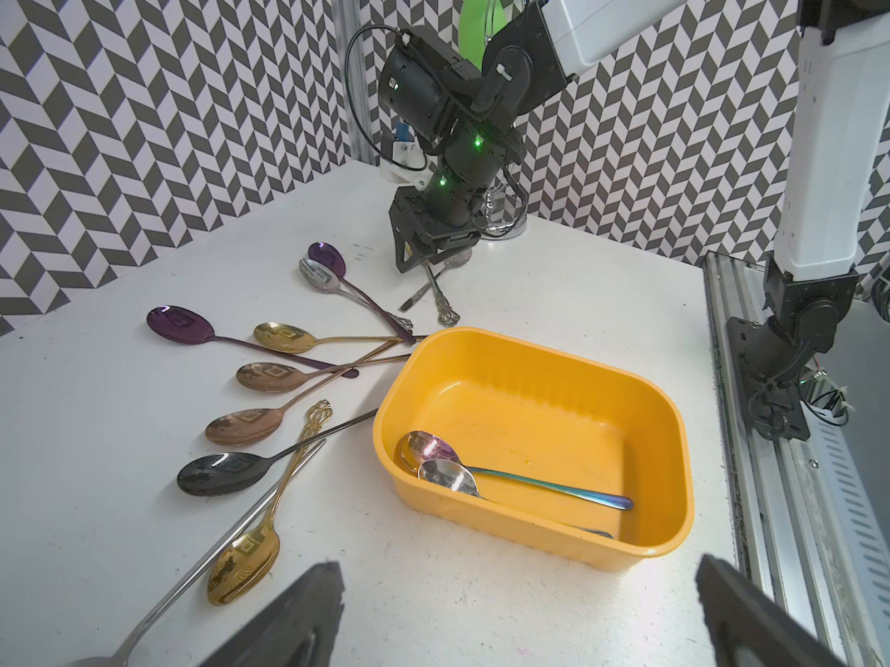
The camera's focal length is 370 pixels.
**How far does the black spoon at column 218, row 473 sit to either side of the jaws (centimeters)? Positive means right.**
-21.0

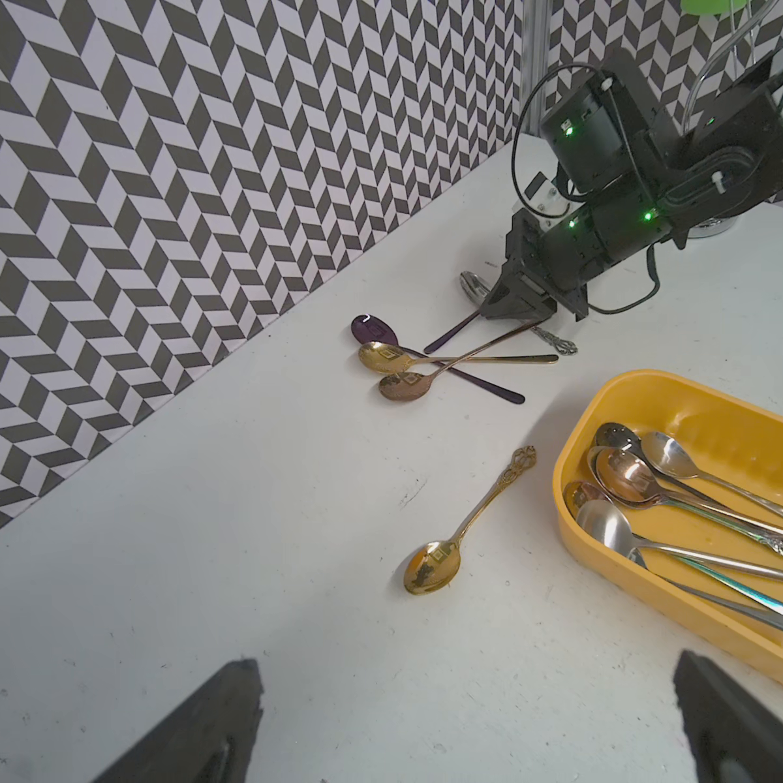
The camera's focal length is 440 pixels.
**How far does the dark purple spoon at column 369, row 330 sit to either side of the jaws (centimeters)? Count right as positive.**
-7.2

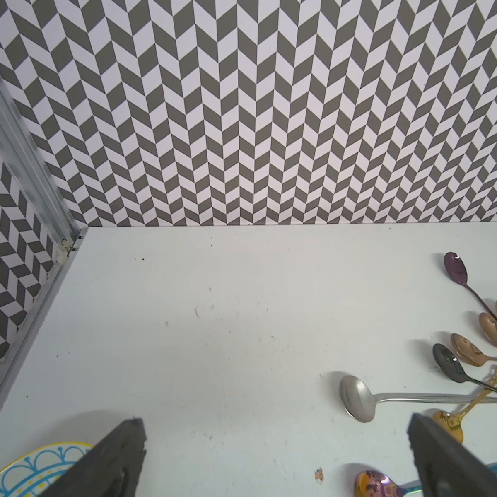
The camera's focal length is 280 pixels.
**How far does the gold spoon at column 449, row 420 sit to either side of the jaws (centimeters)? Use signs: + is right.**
21.3

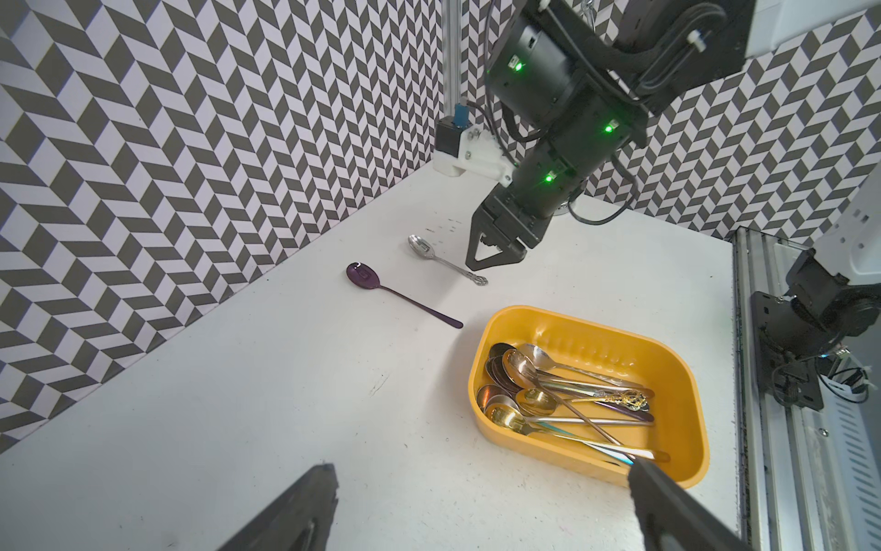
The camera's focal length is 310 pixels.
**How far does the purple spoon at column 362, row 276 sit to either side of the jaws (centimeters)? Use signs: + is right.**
-15.9

